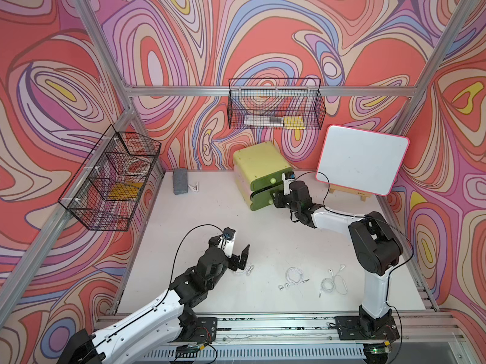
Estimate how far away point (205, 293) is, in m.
0.597
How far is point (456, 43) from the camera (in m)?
0.748
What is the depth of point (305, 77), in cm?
89.5
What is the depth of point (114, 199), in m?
0.761
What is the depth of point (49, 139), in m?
0.596
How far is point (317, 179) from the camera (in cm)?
111.0
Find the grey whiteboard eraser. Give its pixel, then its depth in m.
(180, 182), 1.137 m
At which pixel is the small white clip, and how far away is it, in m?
(195, 188), 1.116 m
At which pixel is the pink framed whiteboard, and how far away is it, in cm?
(368, 161), 107.3 cm
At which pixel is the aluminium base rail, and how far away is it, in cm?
(277, 339), 74.1 cm
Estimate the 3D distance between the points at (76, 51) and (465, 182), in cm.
128.9
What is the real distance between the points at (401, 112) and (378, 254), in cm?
76.7
